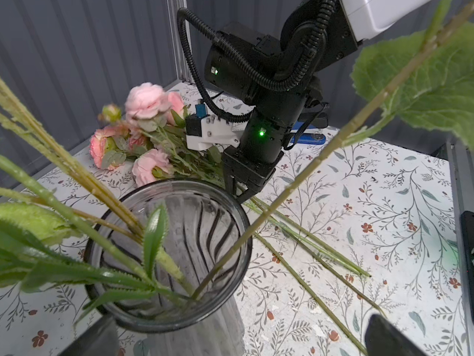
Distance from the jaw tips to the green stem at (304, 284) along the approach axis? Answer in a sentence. The remaining forward travel before the fingers are even with the green stem at (304, 284) is 19.2 centimetres.
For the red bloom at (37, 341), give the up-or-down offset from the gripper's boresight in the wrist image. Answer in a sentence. On the wrist cam picture, the red bloom at (37, 341) is away from where the fingers aim, vertically, by 20.5 centimetres down.
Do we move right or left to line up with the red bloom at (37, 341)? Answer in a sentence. Relative to my fingers, the red bloom at (37, 341) is on my left.
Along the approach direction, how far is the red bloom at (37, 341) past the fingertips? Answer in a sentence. The approach depth from the fingertips to the red bloom at (37, 341) is about 12.7 centimetres.
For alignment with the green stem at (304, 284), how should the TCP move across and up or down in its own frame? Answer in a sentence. The sideways and vertical offset from the gripper's axis to the green stem at (304, 284) is 9.0 centimetres right and 18.9 centimetres down.
